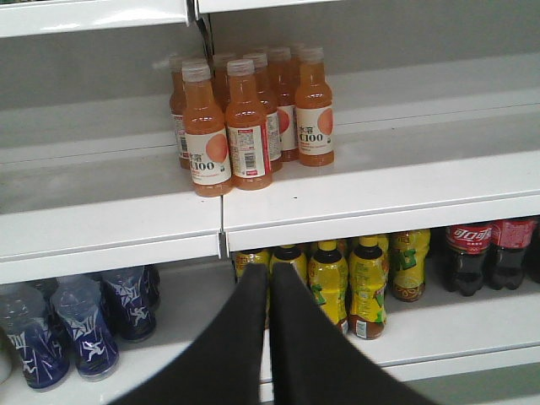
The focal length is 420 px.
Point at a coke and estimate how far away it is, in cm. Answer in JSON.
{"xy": [467, 240], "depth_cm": 77.1}
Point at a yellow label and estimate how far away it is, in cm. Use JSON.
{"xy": [366, 272], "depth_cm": 69.2}
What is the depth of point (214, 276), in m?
0.959
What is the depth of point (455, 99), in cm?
87.4
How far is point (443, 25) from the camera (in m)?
0.807
